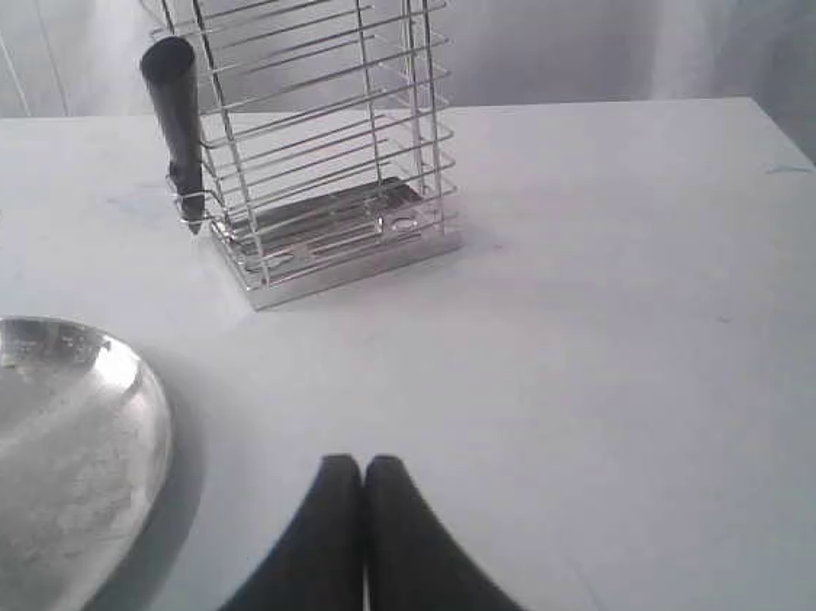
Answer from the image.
how far left right up down to get on the knife at 174,124 About 91mm left and 39mm up.
Compute the distance along the gripper's forward axis from the finger tips to the plate at 105,434. Roughly 212mm ahead of the tips.
In this wrist-cam shot, is the plate at 105,434 right of the fingers? nope
Distance the end effector must still advance to draw even with the knife at 174,124? 289mm forward.
